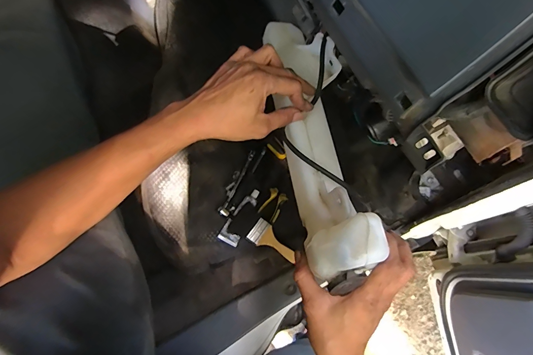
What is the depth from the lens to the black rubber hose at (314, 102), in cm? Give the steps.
Opposite edges: (325, 32), (370, 211)
Physical size across the line of sight ≈ 24.5 cm
Size in the image = sqrt((370 - 325)^2 + (211 - 32)^2) = 185 px
Focal length ≈ 320 px
Distance from the camera = focal length * physical size / size in the image = 320 * 24.5 / 185 = 42.4 cm
